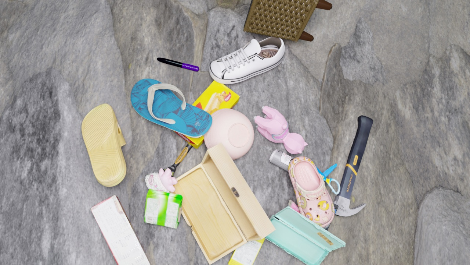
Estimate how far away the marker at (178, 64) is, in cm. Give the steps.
Opposite edges: (157, 59), (199, 69)
Actual size across the view ≈ 13.5 cm
Size in the image = √((199 - 157)² + (69 - 59)²) = 43 px
Focal length ≈ 340 px
Depth = focal length · actual size / size in the image = 340 · 13.5 / 43 = 106.7 cm
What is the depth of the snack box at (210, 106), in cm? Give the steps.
Opposite edges: (228, 87), (183, 139)
Actual size across the view ≈ 20.0 cm
Size in the image = √((228 - 183)² + (139 - 87)²) = 69 px
Depth = focal length · actual size / size in the image = 340 · 20.0 / 69 = 98.6 cm
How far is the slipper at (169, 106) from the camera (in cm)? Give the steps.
Opposite edges: (131, 91), (211, 123)
Actual size across the view ≈ 24.3 cm
Size in the image = √((211 - 131)² + (123 - 91)²) = 86 px
Depth = focal length · actual size / size in the image = 340 · 24.3 / 86 = 96.1 cm
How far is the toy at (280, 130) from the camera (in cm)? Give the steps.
Opposite edges: (262, 107), (303, 149)
Actual size across the view ≈ 16.9 cm
Size in the image = √((303 - 262)² + (149 - 107)²) = 59 px
Depth = focal length · actual size / size in the image = 340 · 16.9 / 59 = 97.4 cm
